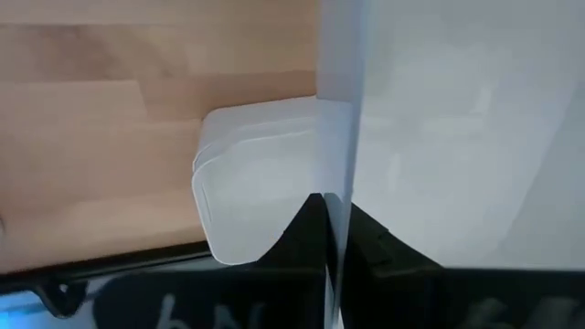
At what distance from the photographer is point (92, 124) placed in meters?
0.28

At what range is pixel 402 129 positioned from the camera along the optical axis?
128 millimetres

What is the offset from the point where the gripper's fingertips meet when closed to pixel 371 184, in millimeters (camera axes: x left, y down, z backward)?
(-25, -10, -25)

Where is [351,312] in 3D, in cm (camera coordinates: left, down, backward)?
(-1.4, 3.5, -7.0)

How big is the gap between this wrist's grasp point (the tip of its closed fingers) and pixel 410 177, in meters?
0.05

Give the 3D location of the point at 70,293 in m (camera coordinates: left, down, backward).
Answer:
(0.290, 0.170, -0.384)

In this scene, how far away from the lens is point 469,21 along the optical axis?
0.12m

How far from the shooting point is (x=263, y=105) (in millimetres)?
311

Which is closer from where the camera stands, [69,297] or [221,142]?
[221,142]

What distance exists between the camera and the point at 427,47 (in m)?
0.12

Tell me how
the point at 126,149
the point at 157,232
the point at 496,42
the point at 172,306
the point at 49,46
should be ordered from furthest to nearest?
the point at 157,232
the point at 126,149
the point at 49,46
the point at 496,42
the point at 172,306

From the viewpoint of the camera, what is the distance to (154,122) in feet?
0.97

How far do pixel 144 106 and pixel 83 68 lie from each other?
0.06m

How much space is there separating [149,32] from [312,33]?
0.15 m

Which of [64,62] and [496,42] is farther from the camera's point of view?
[64,62]

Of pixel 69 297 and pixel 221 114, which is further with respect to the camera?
pixel 69 297

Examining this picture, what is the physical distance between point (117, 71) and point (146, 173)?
112 mm

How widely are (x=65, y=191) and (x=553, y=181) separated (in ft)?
1.33

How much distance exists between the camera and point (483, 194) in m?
0.14

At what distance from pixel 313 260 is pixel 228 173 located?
251 mm

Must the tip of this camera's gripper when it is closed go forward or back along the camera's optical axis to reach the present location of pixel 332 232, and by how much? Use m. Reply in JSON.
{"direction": "back", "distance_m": 0.025}

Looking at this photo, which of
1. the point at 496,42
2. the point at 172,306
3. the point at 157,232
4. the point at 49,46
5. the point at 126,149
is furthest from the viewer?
the point at 157,232

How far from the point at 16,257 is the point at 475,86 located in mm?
474

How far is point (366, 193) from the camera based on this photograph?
5.33 inches

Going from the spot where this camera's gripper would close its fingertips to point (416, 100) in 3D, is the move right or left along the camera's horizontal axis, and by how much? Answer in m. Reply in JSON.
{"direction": "right", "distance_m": 0.042}

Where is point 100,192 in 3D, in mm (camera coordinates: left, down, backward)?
(212, 31, -324)

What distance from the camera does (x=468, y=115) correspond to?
5.14 inches
